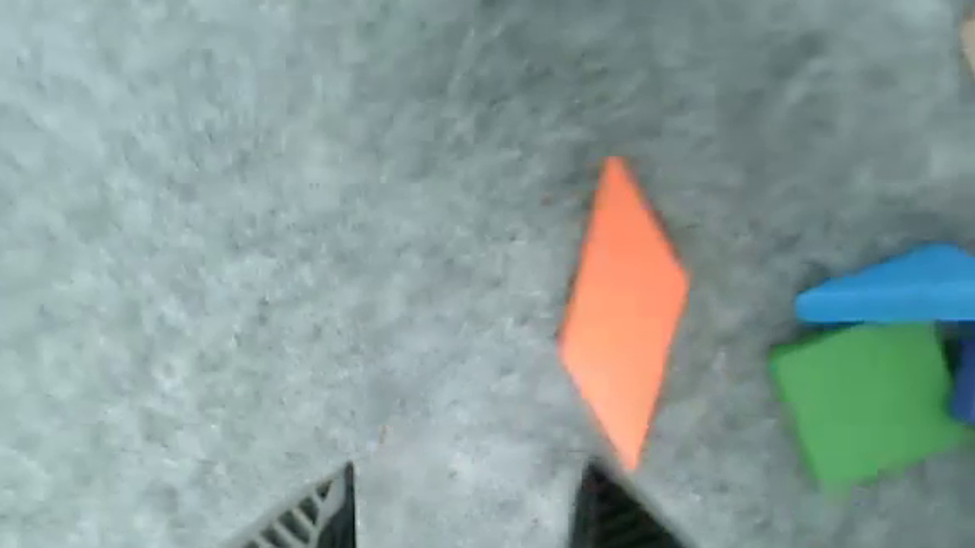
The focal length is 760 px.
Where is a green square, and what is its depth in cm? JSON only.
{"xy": [863, 389], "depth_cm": 17.4}
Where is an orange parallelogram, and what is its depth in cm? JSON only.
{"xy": [627, 300], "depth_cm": 18.4}
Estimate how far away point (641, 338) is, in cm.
18.6
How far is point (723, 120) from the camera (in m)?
0.17
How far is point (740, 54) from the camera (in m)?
0.17
